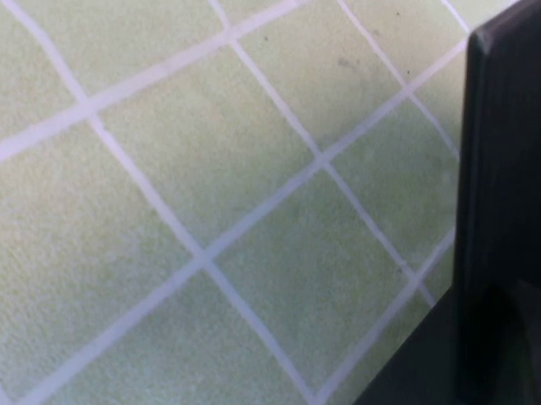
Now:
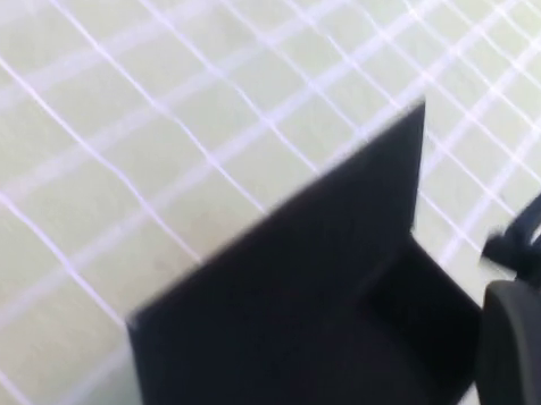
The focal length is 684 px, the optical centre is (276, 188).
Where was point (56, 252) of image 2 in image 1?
[217, 19]
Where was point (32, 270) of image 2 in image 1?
[185, 37]
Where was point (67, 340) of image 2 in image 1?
[238, 152]
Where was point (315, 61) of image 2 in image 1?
out of view
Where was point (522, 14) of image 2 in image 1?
out of view
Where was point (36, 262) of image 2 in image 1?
[191, 27]
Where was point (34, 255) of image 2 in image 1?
[187, 16]
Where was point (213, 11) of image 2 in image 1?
out of view
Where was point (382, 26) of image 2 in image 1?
out of view
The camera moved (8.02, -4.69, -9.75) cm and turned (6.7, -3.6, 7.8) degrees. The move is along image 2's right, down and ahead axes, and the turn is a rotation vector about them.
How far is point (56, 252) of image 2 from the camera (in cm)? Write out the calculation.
Match in image 1: (217, 19)
Lens distortion: small
Corrected for the turn = (217, 19) rotated by (-6.7, 3.6, -7.8) degrees = (244, 109)
Parallax in x = 244 - 56 = 188 px
Pixels from centre = 244 - 276 = -32 px
Depth = (focal length * move right - pixels from centre * move ahead) / parallax = (684 * 8.02 - (-32) * (-9.75)) / 188 = (5485.68 - 312) / 188 = 5173.68 / 188 = 27.5 cm
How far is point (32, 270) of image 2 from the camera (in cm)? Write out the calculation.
Match in image 1: (185, 37)
Lens distortion: small
Corrected for the turn = (185, 37) rotated by (-6.7, 3.6, -7.8) degrees = (216, 130)
Parallax in x = 216 - 32 = 184 px
Pixels from centre = 216 - 276 = -60 px
Depth = (focal length * move right - pixels from centre * move ahead) / parallax = (684 * 8.02 - (-60) * (-9.75)) / 184 = (5485.68 - 585) / 184 = 4900.68 / 184 = 26.6 cm
